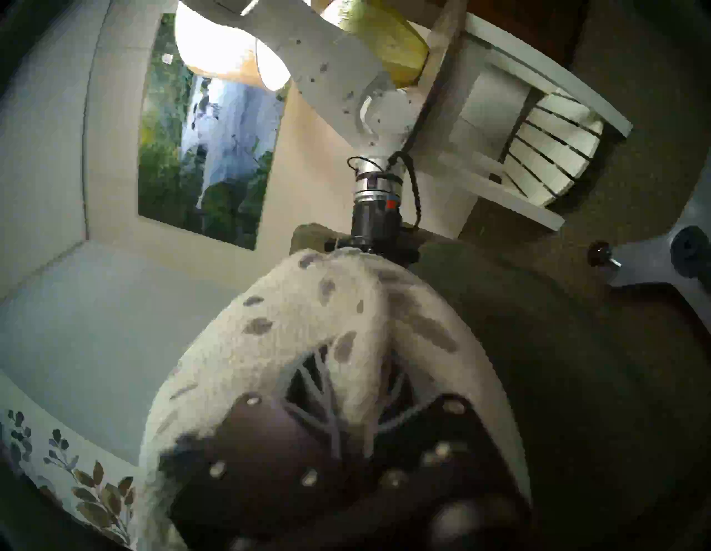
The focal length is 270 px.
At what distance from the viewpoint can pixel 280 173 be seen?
143.7 centimetres

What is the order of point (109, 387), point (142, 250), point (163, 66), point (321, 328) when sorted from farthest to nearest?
1. point (142, 250)
2. point (163, 66)
3. point (109, 387)
4. point (321, 328)

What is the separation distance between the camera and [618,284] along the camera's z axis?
19.89 inches

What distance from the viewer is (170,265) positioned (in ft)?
5.645

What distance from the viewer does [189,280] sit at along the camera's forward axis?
1712 millimetres

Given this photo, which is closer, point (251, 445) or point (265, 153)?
point (251, 445)

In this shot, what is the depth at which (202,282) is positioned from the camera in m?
1.738

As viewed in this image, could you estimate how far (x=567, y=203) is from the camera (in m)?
0.820

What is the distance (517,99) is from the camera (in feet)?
3.796

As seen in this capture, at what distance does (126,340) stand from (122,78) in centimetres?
144.4

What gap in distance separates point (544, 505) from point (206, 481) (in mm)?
252

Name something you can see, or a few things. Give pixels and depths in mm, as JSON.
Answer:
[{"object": "fabric", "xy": [347, 346], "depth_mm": 98}]

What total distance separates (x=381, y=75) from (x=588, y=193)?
797mm

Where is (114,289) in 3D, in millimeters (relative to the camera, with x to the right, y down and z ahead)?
(-1416, 74, 1391)

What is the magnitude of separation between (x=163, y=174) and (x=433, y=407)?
1.875 meters

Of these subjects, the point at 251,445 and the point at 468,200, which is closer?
the point at 251,445

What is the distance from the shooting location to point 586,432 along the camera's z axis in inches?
7.83

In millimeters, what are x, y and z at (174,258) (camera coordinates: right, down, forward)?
(-1206, -119, 1697)
